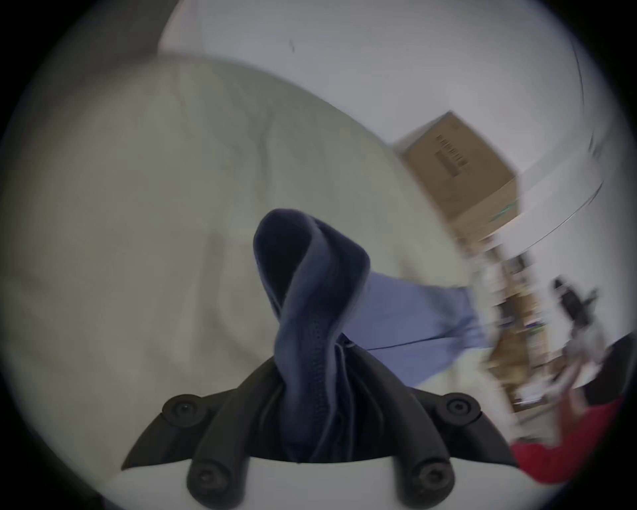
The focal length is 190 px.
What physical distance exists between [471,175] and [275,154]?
96.0cm

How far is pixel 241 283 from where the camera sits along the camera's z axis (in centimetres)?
16.6

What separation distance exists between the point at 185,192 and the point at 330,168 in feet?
0.948

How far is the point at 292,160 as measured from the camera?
0.302 metres

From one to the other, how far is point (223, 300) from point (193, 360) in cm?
5.9

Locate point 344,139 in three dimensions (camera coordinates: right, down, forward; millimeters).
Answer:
(86, -385, 544)

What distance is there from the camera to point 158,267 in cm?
12.5

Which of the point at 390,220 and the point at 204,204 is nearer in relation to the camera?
the point at 204,204

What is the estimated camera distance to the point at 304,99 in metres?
0.567

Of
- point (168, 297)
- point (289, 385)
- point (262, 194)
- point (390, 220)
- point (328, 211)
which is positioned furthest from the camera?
point (390, 220)

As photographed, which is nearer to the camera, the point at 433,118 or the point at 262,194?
the point at 262,194

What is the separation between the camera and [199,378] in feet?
0.358

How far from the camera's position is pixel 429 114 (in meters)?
0.800

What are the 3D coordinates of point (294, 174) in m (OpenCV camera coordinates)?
(-0.039, -0.132, 0.285)

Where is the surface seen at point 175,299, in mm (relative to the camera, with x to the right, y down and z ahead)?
(-119, 36, 125)

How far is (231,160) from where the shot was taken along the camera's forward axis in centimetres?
22.1

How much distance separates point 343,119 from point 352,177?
55.3 cm

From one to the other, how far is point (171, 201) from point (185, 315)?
11.7 centimetres

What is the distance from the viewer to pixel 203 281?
14.6cm

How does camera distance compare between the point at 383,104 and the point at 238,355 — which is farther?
the point at 383,104

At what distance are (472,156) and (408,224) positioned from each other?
0.723 m

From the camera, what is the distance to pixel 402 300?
0.292 m

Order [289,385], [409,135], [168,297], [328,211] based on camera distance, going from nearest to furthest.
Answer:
[289,385], [168,297], [328,211], [409,135]
